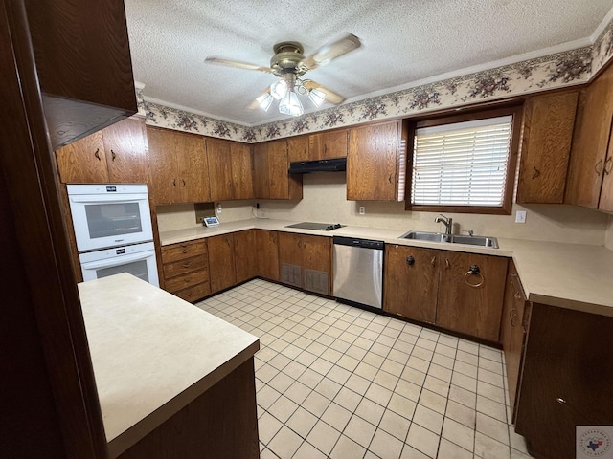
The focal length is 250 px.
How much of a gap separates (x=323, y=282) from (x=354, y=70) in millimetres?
2343

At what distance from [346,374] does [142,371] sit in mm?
1610

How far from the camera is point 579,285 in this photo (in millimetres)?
1287

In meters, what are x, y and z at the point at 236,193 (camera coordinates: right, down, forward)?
(-1.10, -0.56, 3.87)

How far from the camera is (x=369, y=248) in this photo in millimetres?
2727

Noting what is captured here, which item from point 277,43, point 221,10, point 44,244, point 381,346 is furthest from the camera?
point 381,346

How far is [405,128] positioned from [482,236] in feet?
4.56

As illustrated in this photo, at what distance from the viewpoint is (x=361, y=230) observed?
3.03m

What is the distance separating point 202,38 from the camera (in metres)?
1.72

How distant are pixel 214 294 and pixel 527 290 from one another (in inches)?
128

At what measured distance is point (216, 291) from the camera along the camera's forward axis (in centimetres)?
338

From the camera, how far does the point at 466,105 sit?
2.34m

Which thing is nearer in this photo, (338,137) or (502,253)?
(502,253)

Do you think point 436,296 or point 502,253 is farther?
point 436,296

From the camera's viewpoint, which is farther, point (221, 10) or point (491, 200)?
point (491, 200)

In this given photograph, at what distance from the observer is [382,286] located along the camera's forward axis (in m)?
2.72

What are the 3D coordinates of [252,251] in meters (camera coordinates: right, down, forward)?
(-0.83, 0.33, 3.81)

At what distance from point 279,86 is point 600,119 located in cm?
216

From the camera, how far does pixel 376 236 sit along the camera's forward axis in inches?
107

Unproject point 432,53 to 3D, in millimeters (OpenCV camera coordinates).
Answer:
(1001, -1405, 1964)

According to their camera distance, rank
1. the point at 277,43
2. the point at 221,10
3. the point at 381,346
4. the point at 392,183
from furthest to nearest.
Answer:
the point at 392,183 → the point at 381,346 → the point at 277,43 → the point at 221,10

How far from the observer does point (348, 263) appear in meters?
2.91

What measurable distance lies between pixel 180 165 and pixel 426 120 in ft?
9.79
